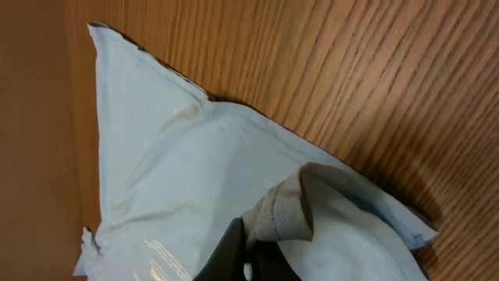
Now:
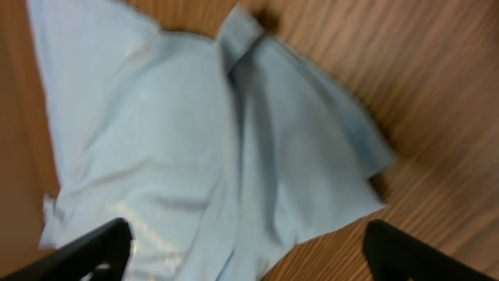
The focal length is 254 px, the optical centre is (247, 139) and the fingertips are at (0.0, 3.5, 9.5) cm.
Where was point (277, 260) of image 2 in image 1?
out of view
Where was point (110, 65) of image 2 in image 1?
[159, 120]
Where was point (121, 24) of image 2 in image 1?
[171, 89]
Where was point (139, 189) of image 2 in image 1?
[176, 230]
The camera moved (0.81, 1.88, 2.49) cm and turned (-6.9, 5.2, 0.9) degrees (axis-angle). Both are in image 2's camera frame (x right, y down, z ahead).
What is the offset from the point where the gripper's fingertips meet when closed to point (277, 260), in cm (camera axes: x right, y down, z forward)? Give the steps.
Match in image 1: out of view, so can't triangulate
Depth ≈ 20.1 cm
Right of the camera = (x − centre x) × depth ÷ focal length = (277 − 247) × 20.1 ÷ 254 = 2.4 cm
Down from the camera = (y − centre y) × depth ÷ focal length = (260 − 139) × 20.1 ÷ 254 = 9.6 cm
Offset = (right, down, depth) − fingertips = (2.4, 9.6, 20.1) − (0.0, 3.5, 9.5) = (2.4, 6.1, 10.6) cm
Between the fingers? no
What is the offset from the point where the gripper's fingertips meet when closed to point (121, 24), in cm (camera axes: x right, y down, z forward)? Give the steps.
Match in image 1: (171, 89)
Lens distortion: small
Without the rotation = (171, 89) rotated by (6.9, -5.2, -0.9) degrees = (141, 56)
Parallax in y = 56 − 24 = 32 px
Pixels from centre = 56 − 139 = -83 px
Depth = (focal length × move down − pixels from centre × move ahead) ÷ parallax = (254 × 1.88 − (-83) × 2.49) ÷ 32 = (477.52 − (-206.67)) ÷ 32 = 684.19 ÷ 32 = 21.4 cm
Right of the camera = (x − centre x) × depth ÷ focal length = (121 − 247) × 21.4 ÷ 254 = -10.6 cm
Down from the camera = (y − centre y) × depth ÷ focal length = (24 − 139) × 21.4 ÷ 254 = -9.7 cm
Offset = (right, down, depth) − fingertips = (-10.6, -9.7, 21.4) − (0.0, 3.5, 9.5) = (-10.6, -13.2, 11.9) cm
Between the fingers? no
